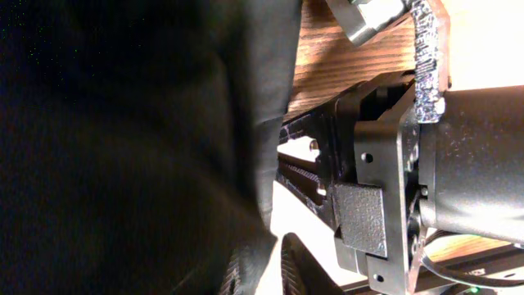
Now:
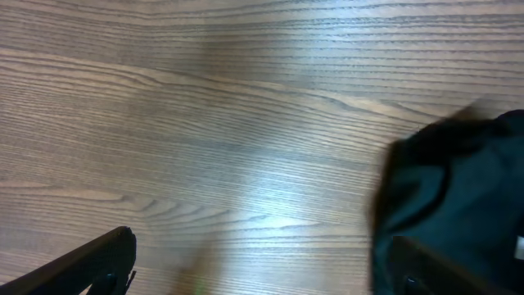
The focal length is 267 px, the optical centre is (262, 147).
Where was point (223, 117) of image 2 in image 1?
out of view
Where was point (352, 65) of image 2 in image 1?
out of view
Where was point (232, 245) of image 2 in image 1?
out of view
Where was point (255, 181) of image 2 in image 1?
out of view
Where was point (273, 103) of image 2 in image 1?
out of view
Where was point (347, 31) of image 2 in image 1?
out of view
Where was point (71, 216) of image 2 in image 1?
out of view
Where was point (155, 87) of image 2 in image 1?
out of view
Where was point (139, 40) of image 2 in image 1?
out of view
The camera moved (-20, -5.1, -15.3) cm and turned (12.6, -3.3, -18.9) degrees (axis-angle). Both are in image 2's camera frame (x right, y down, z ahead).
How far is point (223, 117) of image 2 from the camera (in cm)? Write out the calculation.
Same point in image 1: out of view, so can't triangulate
Depth: about 29.1 cm
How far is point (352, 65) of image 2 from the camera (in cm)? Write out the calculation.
Same point in image 1: out of view, so can't triangulate
Depth: about 26.5 cm
